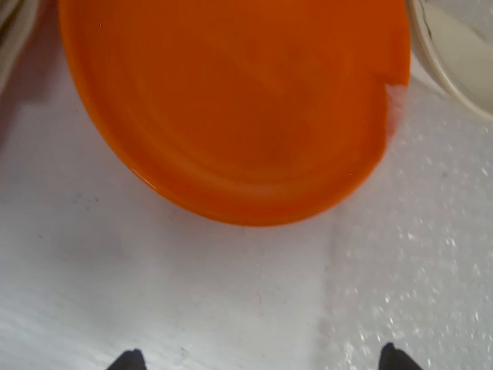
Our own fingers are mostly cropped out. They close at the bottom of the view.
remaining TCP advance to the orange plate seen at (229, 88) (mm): 81
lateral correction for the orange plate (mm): left 14
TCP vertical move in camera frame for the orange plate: up
